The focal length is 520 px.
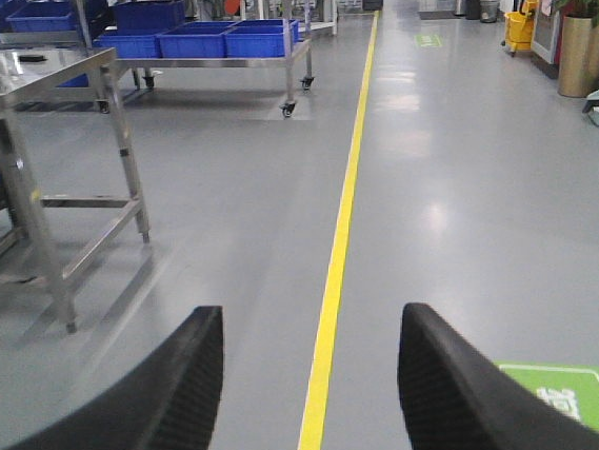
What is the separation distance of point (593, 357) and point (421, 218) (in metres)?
0.93

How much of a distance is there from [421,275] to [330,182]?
90.7 cm

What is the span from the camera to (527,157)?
9.256 ft

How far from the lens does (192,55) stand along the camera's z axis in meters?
3.69

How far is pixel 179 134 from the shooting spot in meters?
3.47

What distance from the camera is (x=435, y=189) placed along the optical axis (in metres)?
2.54

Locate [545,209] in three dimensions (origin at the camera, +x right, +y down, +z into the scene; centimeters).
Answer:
(109.5, -7.0, 230.0)

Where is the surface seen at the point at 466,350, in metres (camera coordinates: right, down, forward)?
(0.031, 0.023, 0.096)

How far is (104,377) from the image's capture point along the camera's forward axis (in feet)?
5.07

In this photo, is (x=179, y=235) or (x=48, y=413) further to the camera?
(x=179, y=235)

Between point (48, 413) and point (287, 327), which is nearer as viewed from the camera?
point (48, 413)

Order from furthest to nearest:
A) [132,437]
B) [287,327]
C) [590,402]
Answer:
[287,327]
[590,402]
[132,437]

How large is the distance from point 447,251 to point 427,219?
261 mm

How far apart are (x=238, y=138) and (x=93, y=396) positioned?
2118 mm

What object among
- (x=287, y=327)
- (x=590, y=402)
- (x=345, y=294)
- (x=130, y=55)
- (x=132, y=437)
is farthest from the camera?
(x=130, y=55)

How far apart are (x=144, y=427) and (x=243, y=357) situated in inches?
61.44

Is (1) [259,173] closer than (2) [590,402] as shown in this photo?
No

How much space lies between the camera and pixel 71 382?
1541 millimetres

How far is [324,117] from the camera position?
362.2 centimetres

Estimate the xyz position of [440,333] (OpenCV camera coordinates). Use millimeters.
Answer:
(27, 21, 102)

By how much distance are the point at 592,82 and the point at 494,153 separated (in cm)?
142.0

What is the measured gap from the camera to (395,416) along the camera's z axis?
1.36 meters

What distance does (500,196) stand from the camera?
2.42 meters
